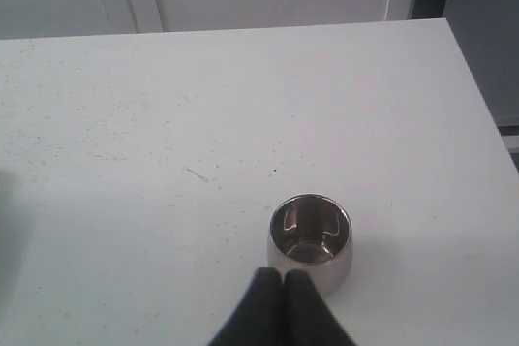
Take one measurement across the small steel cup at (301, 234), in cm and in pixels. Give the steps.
True span ≈ 7.4 cm
Endpoints: (271, 218), (350, 259)
Apparent span = sqrt((350 - 271)^2 + (259 - 218)^2) = 89 px
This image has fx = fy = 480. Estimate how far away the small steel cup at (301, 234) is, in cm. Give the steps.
Distance from the camera = focal length * true span / apparent span = 480 * 7.4 / 89 = 39.9 cm
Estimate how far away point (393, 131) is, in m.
0.552
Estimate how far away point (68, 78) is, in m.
0.640
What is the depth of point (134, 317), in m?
0.421
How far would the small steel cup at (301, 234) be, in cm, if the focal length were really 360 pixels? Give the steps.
Distance from the camera = focal length * true span / apparent span = 360 * 7.4 / 89 = 29.9 cm
